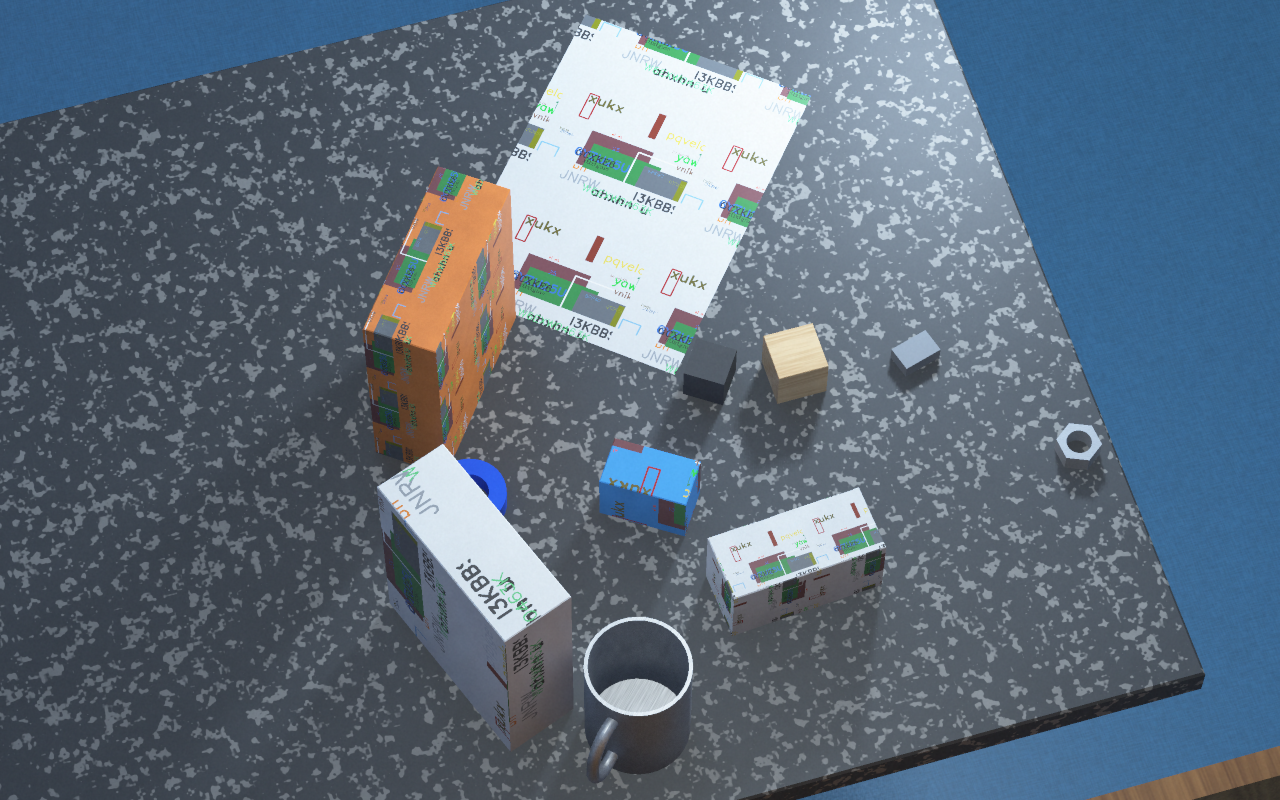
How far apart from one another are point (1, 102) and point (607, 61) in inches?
49.63

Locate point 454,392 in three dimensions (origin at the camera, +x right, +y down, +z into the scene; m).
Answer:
(-0.147, -0.006, 3.226)

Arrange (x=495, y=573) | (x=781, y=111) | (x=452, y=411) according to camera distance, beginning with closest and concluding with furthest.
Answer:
(x=495, y=573)
(x=452, y=411)
(x=781, y=111)

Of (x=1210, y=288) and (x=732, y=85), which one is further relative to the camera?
(x=1210, y=288)

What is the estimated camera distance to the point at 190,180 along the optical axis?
3.43 m

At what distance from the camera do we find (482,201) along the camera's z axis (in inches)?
125.32

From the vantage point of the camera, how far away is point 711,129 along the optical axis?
11.339 ft

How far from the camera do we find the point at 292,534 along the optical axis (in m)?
3.27

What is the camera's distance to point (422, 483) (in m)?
3.06

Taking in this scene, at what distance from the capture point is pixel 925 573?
3.25m

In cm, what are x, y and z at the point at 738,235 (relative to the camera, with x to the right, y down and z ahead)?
(8.2, -13.8, 340.6)

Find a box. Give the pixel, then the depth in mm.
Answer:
[477,597], 3019 mm

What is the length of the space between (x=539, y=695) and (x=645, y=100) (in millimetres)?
597

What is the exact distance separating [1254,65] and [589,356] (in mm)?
1471

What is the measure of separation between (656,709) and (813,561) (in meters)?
0.20

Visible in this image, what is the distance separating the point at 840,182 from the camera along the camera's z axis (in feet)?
11.26

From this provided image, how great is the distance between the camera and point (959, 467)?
3.30 metres

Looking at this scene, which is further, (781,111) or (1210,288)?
(1210,288)
